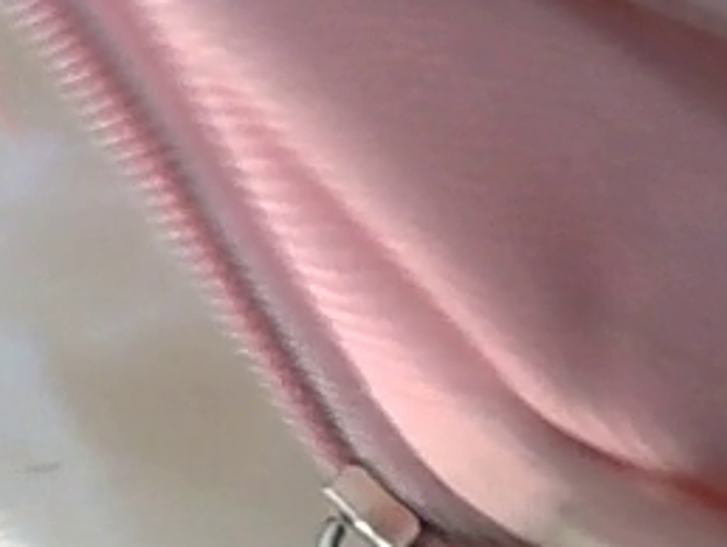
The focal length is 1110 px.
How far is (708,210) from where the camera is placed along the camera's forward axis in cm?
12.1

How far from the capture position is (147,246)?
143 millimetres

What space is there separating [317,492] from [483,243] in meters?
0.038

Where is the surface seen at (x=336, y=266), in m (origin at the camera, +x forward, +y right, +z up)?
(0.128, -0.003, 0.001)

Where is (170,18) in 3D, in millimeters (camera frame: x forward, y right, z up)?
(135, -23, 31)

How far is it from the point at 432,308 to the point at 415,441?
1.5 cm

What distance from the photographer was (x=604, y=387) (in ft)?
0.387

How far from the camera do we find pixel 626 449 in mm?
118

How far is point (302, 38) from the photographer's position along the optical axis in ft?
0.424

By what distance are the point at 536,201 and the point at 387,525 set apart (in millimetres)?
40

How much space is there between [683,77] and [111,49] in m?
0.071

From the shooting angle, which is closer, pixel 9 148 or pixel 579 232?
pixel 579 232

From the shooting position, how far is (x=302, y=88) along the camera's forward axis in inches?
5.04

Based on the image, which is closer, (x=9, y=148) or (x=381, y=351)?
(x=381, y=351)

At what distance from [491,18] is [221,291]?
4.7cm

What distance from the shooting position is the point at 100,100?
145mm

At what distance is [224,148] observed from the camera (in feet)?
0.448

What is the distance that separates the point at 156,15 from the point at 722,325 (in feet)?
0.251

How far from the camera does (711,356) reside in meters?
0.118

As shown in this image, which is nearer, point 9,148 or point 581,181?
point 581,181

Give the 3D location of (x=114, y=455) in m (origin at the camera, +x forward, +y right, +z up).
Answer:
(0.141, -0.032, -0.023)
